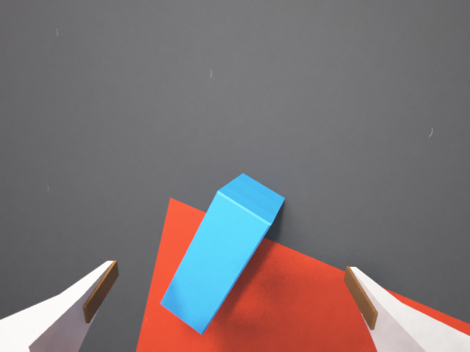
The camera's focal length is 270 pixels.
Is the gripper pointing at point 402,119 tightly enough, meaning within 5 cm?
Nope
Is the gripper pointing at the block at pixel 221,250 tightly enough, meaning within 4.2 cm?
Yep
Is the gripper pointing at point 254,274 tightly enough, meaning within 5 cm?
Nope
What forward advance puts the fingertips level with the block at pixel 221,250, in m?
Approx. 0.040 m
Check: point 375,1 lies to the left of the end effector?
Nope
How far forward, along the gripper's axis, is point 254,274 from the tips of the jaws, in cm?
Approx. 8.4 cm
